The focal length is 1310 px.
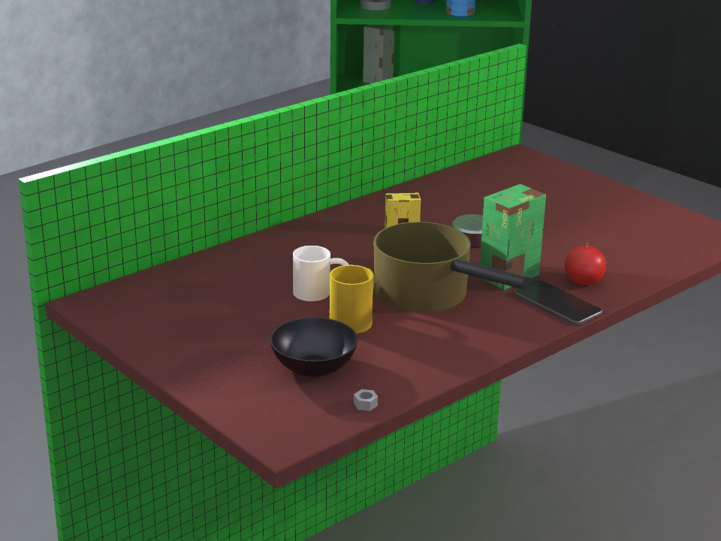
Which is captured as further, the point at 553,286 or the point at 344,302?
the point at 553,286

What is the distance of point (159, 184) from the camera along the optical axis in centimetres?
237.2

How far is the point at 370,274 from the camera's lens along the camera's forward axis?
7.226ft

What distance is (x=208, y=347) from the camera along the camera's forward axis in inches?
84.86

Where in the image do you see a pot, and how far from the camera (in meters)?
(429, 278), 2.244 meters

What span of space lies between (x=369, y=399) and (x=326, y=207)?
0.760 meters

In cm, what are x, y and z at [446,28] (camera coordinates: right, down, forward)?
(27.5, -77.4, 419.8)

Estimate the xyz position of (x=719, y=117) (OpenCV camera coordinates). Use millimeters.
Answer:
(1311, -558, 4790)

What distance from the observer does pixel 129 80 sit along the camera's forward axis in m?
5.149

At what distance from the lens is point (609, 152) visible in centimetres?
518.2

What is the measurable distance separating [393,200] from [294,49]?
333.1cm

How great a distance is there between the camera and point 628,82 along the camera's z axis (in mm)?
5032

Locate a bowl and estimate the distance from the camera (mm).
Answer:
[313, 345], 2144 mm

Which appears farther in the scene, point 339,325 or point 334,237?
point 334,237

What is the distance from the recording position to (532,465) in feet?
10.769

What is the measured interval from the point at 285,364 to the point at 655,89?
3.256m

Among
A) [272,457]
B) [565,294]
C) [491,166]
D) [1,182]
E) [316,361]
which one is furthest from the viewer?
[1,182]

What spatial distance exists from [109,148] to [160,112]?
297 millimetres

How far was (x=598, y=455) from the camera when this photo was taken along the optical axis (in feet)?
10.908
